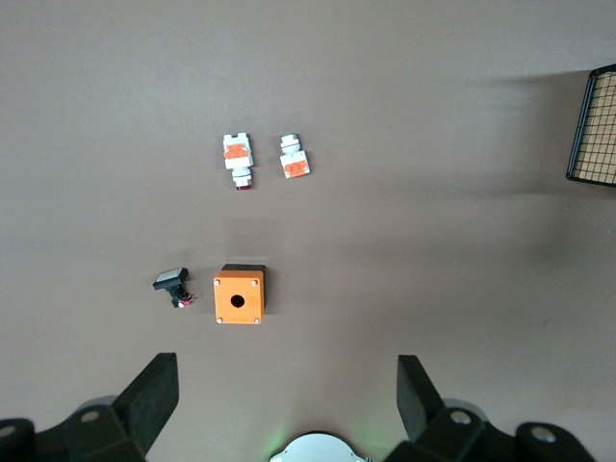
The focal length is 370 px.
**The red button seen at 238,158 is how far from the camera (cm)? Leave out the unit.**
55.3

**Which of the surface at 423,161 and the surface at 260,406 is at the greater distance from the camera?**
surface at 260,406

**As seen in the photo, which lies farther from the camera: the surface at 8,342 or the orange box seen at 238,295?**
surface at 8,342

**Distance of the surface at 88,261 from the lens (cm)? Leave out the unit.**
63.4

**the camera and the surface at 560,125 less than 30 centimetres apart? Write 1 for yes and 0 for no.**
0

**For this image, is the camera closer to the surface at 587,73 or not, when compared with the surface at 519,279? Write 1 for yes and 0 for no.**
1

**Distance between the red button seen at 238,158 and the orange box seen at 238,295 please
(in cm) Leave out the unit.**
21.3

